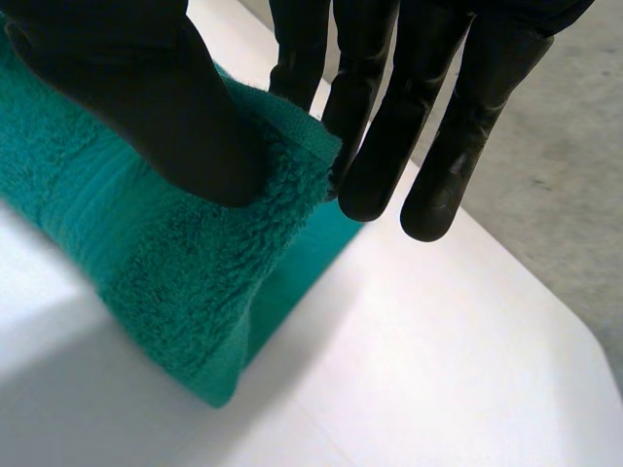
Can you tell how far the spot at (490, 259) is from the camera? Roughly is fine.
Roughly 56 centimetres.

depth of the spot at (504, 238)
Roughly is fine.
Roughly 63 centimetres.

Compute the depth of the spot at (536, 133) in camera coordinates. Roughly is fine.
Roughly 57 centimetres.

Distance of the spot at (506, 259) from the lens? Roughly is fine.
Roughly 59 centimetres.

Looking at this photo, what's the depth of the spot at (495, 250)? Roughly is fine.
Roughly 59 centimetres.

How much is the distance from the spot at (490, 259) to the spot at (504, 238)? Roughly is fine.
Roughly 10 centimetres.

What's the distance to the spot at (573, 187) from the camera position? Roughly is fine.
Roughly 57 centimetres.

